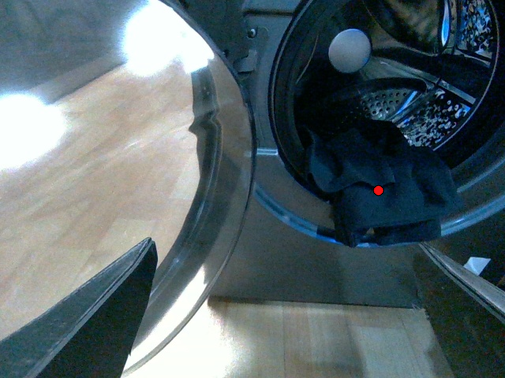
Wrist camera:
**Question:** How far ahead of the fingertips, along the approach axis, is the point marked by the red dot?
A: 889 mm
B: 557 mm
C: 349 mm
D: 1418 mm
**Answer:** C

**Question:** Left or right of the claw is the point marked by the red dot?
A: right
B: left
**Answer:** A

